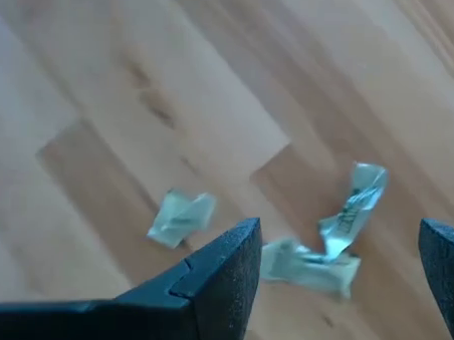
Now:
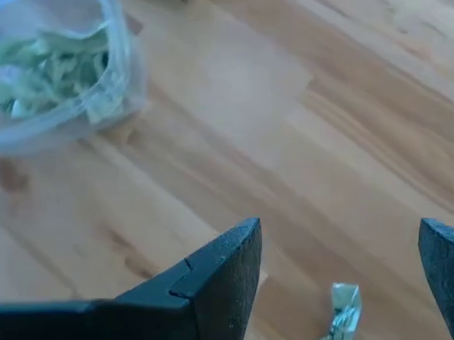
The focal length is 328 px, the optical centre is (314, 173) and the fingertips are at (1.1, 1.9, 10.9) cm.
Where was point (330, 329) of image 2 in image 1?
[344, 206]
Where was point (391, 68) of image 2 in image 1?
out of view
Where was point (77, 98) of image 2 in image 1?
out of view
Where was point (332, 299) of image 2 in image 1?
[352, 179]
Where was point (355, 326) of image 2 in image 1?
[372, 205]
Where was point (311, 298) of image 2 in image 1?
[328, 179]
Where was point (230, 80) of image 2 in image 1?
out of view
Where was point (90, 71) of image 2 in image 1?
out of view
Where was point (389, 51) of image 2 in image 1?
out of view
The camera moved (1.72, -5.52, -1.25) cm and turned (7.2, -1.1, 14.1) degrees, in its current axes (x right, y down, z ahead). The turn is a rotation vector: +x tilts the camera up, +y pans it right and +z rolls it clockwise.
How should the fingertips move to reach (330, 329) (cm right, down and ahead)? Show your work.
Same point in image 1: (344, 206)
Lens distortion: small
Corrected for the turn = (344, 206) rotated by (-7.2, 1.1, -14.1) degrees = (363, 239)
Parallax in y = 239 - 329 = -90 px
Pixels from centre = 239 - 173 = 66 px
Depth = (focal length * move down - pixels from centre * move ahead) / parallax = (328 * (-5.52) - 66 * (-1.25)) / (-90) = (-1810.56 - (-82.5)) / (-90) = -1728.06 / (-90) = 19.2 cm
Right of the camera = (x - centre x) * depth / focal length = (330 - 314) * 19.2 / 328 = 0.9 cm
Down from the camera = (y - centre y) * depth / focal length = (329 - 173) * 19.2 / 328 = 9.1 cm
Offset = (right, down, depth) - fingertips = (0.9, 9.1, 19.2) - (1.1, 1.9, 10.9) = (-0.2, 7.2, 8.3) cm
Between the fingers? no
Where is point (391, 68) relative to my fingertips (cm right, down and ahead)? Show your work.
Same point in image 1: out of view, so can't triangulate
Depth by eye: about 22.6 cm
Right of the camera = (x - centre x) * depth / focal length = (391 - 314) * 22.6 / 328 = 5.3 cm
Down from the camera = (y - centre y) * depth / focal length = (68 - 173) * 22.6 / 328 = -7.2 cm
Offset = (right, down, depth) - fingertips = (5.3, -7.2, 22.6) - (1.1, 1.9, 10.9) = (4.2, -9.1, 11.7) cm
Between the fingers? no
